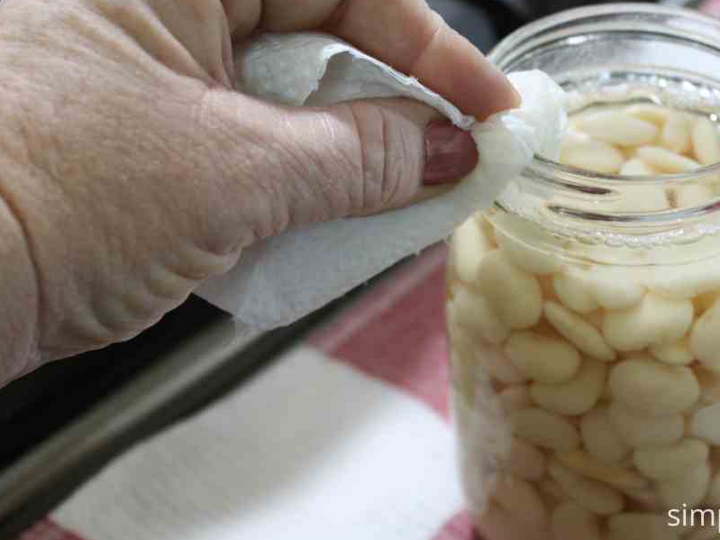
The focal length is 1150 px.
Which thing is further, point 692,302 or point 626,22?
point 626,22

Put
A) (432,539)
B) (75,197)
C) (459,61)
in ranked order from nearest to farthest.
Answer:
(75,197), (459,61), (432,539)

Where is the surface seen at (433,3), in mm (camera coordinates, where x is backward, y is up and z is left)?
(-570, 133, -37)

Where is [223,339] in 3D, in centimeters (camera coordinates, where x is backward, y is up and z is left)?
(-52, -3, 6)

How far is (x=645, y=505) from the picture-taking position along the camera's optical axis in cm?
37

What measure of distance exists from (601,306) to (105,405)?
0.80ft

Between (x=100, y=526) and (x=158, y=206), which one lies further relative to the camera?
(x=100, y=526)

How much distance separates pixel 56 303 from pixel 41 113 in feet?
0.15

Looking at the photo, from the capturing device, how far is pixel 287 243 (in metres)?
0.32

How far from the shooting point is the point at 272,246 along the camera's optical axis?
12.6 inches

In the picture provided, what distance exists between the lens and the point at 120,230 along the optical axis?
268 millimetres

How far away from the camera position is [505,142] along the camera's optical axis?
0.32 metres

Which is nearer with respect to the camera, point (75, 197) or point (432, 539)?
point (75, 197)

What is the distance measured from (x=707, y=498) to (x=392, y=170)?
0.53 ft

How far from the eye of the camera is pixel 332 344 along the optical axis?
1.72ft

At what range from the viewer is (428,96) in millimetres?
310

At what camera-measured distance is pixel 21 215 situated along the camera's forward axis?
26cm

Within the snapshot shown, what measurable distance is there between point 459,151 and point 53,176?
112 millimetres

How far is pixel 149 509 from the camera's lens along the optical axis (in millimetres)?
453

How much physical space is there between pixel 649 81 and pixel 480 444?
0.15 meters

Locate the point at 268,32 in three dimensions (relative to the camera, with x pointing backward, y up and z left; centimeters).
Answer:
(-32, 7, 3)

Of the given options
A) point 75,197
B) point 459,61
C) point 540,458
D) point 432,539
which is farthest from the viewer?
point 432,539

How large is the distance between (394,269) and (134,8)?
12.0 inches
